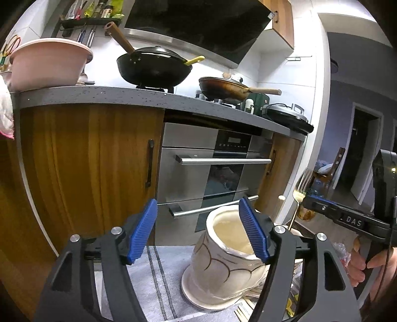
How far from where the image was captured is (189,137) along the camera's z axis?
0.487 m

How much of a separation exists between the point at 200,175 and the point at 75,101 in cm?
47.6

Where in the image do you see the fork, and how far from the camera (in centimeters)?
(300, 191), 21.3 centimeters

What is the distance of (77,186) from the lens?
349 mm

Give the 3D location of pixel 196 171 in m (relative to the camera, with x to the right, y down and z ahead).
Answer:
(-0.001, 0.033, 0.553)

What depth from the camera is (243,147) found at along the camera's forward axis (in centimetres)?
63.6

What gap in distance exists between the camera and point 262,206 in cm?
95.9

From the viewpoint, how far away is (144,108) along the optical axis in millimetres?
381

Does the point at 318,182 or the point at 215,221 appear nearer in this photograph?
the point at 215,221

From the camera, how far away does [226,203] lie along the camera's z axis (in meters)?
0.657

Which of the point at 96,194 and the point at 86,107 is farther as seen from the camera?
the point at 96,194

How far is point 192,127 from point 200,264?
0.409 metres

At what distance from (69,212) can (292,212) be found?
1546 mm

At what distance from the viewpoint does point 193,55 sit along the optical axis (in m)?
0.900

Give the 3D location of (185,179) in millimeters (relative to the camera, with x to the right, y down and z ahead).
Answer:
(-40, 62, 542)

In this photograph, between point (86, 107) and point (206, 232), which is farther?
point (86, 107)

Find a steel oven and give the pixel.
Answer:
(213, 173)

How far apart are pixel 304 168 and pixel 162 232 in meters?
1.038

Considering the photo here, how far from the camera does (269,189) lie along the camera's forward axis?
35.73 inches

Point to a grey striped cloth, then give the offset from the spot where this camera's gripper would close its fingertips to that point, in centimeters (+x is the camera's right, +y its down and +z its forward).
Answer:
(159, 277), offset (-6.1, 15.2, 6.0)
